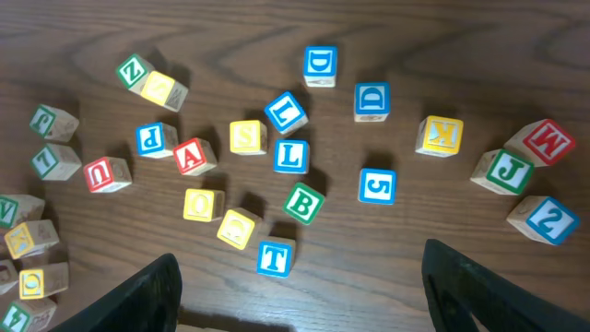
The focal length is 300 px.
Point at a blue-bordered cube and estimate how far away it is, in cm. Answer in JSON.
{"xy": [378, 181], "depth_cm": 26.7}
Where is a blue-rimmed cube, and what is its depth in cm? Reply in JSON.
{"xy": [320, 60], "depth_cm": 28.5}
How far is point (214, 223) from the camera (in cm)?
31.9
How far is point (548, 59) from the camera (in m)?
0.280
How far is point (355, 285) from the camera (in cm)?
29.1
